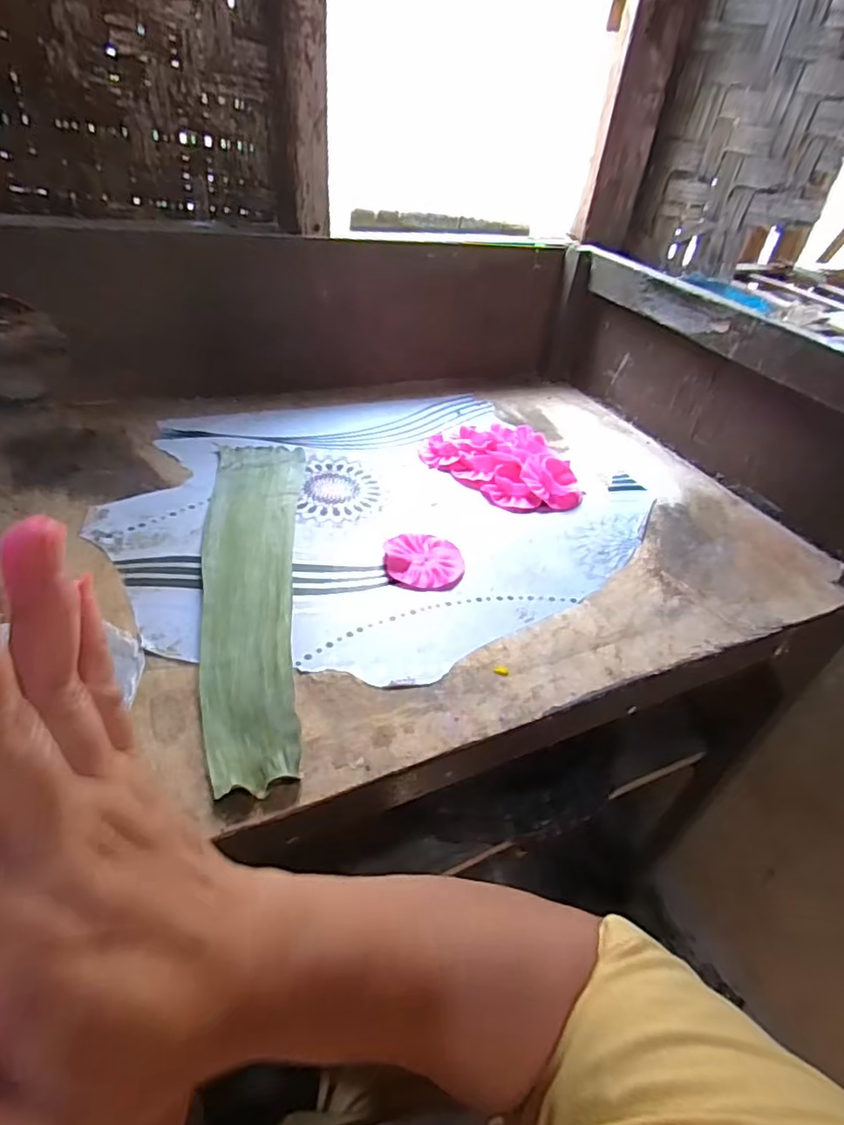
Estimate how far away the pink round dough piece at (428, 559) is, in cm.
53.0
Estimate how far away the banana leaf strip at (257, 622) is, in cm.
49.0
